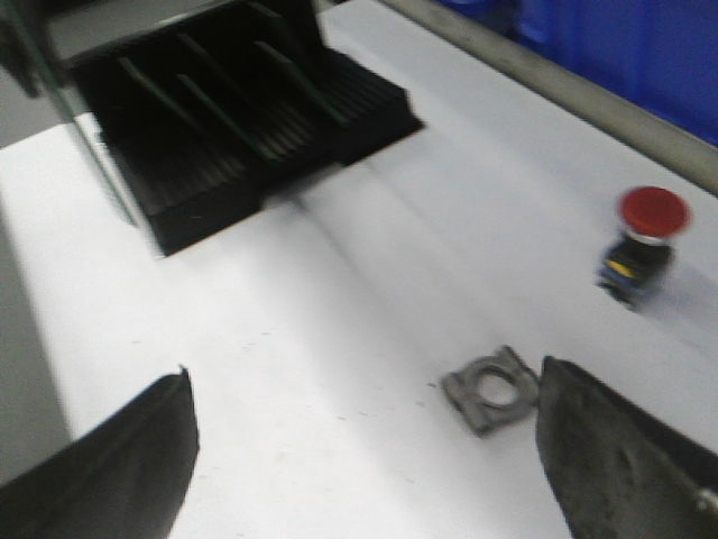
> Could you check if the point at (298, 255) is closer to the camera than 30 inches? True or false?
true
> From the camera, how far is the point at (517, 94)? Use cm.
roughly 54.8 centimetres
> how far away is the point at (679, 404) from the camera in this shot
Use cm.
roughly 33.3 centimetres
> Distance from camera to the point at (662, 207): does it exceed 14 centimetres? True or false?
true
